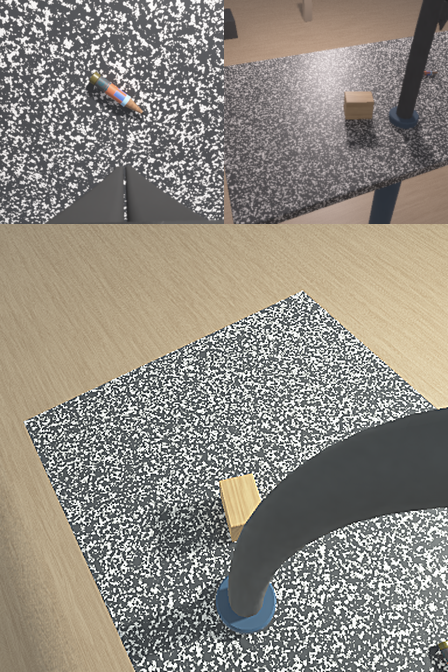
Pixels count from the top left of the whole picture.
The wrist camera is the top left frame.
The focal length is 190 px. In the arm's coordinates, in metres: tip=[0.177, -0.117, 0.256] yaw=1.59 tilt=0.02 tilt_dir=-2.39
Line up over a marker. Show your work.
Marker: pixel (114, 92)
Where the gripper would land: (124, 97)
Offset right in the image ~ -0.012 m
Offset up in the image ~ 0.007 m
Image right, in the arm's axes = (cos(yaw), sin(yaw)) = (cos(1.59), sin(1.59)) = (-0.019, 1.000)
Image up, in the arm's axes = (-sin(yaw), cos(yaw)) = (-1.000, -0.019)
Move = offset right * image right + offset up * image up = -0.012 * (-0.019, 1.000) + 0.007 * (-1.000, -0.019) = (-0.007, -0.012) m
New position = tip + move = (0.177, -0.117) + (-0.007, -0.012) = (0.170, -0.129) m
Distance to move = sqrt((-0.007)**2 + (-0.012)**2) = 0.014 m
Lined up before the move (within 0.02 m)? 0.014 < 0.02, so yes
